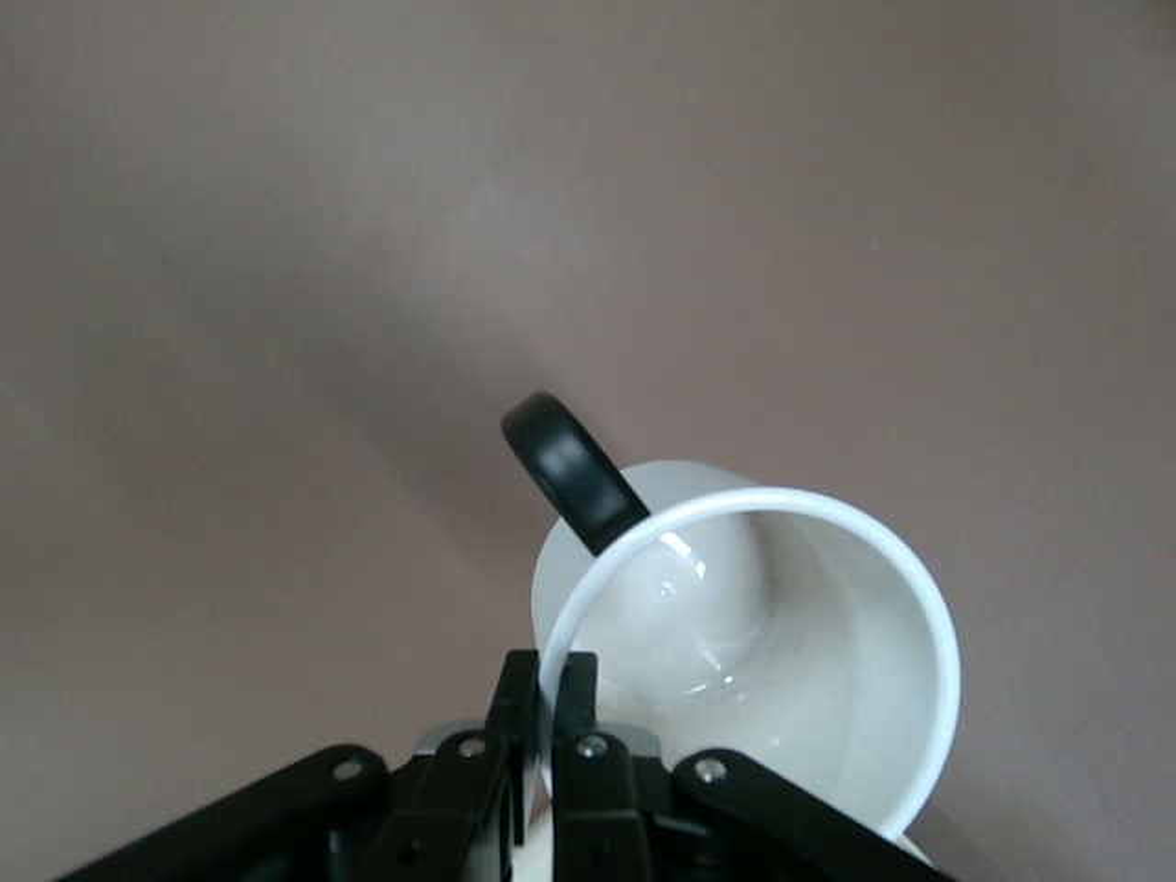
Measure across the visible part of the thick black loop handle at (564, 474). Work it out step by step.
Physical size ~ 1.5 cm
Edges: (544, 491), (600, 446)
Size in pixels = sqrt((600 - 544)**2 + (491 - 446)**2) = 72 px
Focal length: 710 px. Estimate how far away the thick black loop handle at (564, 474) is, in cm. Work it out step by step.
Depth = focal length * physical size / size in pixels = 710 * 1.5 / 72 = 14.8 cm
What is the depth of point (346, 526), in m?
0.40
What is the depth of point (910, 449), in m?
0.38
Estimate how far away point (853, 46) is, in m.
0.40
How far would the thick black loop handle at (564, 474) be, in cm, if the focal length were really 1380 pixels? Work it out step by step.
Depth = focal length * physical size / size in pixels = 1380 * 1.5 / 72 = 28.8 cm
